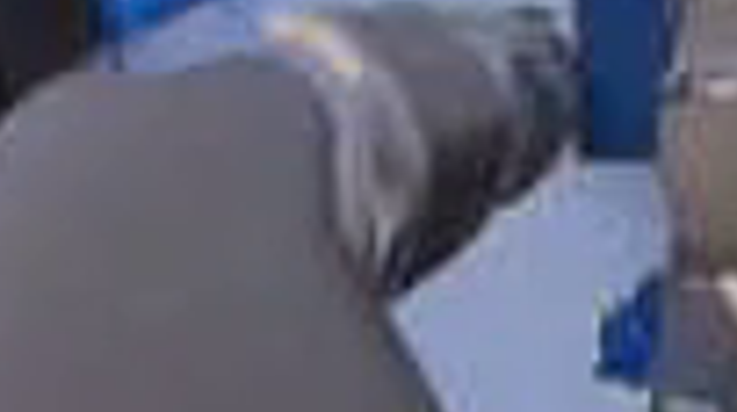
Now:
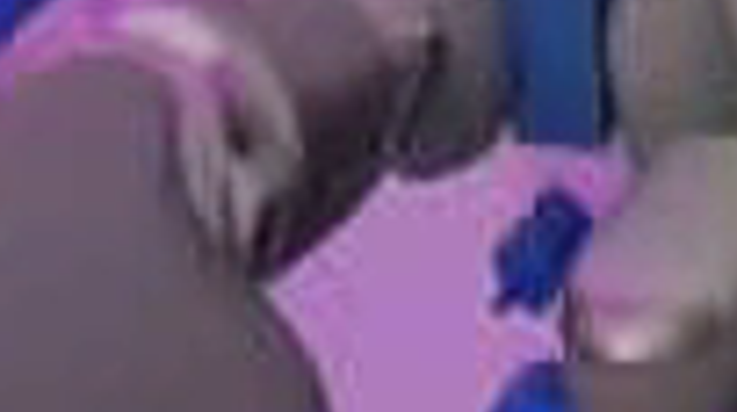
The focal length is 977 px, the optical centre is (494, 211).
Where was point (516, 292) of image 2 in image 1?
[615, 364]
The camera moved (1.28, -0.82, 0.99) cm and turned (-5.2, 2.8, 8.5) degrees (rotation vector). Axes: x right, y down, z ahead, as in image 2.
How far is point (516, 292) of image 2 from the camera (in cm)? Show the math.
In image 1: (615, 364)
Lens distortion: too large to triangulate
Estimated depth ≈ 17.6 cm
